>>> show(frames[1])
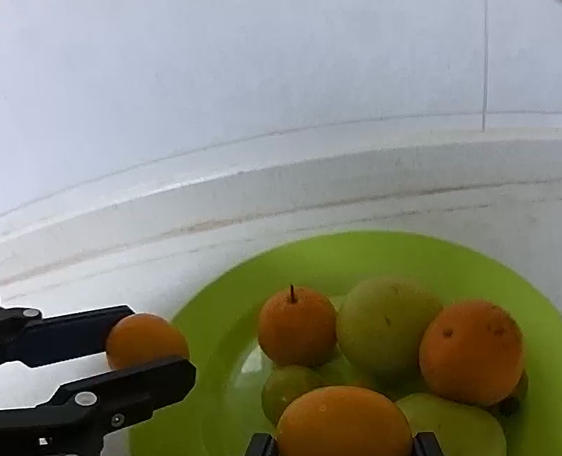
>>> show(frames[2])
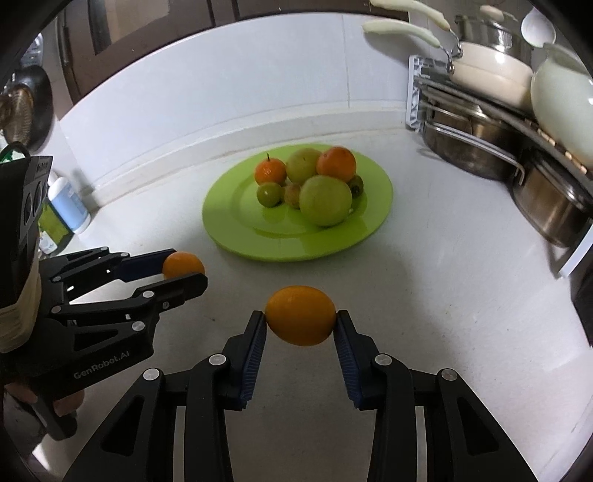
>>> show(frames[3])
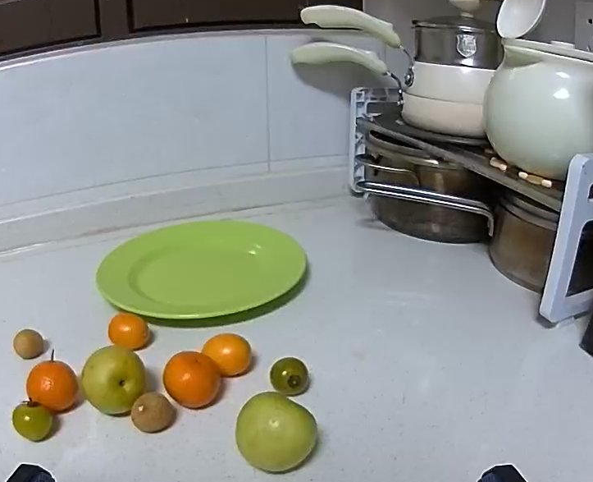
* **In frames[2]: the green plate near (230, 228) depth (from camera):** 22.5 cm
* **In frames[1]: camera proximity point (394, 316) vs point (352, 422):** point (352, 422)
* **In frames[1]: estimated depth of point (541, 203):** 31.1 cm
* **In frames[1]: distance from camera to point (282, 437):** 10.7 cm
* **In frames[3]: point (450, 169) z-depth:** 57.4 cm
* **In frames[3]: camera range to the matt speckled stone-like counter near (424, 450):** 30.7 cm
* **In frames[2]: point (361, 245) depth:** 20.9 cm
